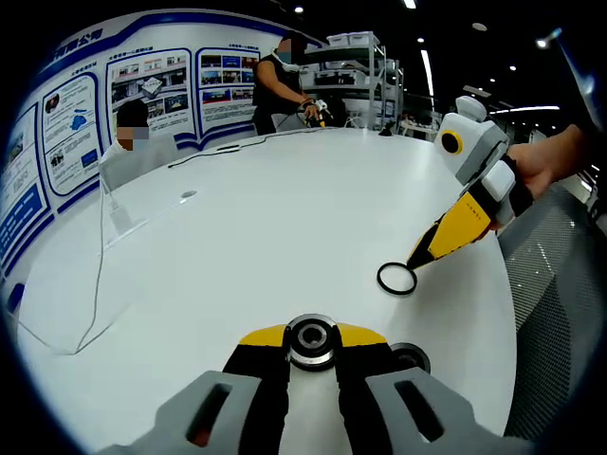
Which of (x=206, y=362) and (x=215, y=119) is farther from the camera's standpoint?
(x=215, y=119)

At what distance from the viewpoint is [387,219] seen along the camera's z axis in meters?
0.29

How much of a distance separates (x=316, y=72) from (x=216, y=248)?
2.71m

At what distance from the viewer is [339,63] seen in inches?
106.73

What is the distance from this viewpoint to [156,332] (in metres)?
0.13

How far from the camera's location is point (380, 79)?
1985 millimetres

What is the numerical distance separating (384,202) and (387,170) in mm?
217

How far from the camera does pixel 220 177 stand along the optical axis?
47.4cm

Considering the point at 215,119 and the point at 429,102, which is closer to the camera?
the point at 215,119

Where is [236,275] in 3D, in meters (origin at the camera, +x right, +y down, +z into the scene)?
(-0.077, 0.046, 0.200)

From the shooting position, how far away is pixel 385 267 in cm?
20.4

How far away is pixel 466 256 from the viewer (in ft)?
0.69

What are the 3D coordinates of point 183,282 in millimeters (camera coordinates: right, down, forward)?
(-139, 56, 186)

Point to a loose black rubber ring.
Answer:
[396, 279]

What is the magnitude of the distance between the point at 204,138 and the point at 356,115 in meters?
1.84

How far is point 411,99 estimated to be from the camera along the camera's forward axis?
458.0cm

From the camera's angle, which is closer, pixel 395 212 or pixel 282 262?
pixel 282 262

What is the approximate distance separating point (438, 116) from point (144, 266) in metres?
6.97
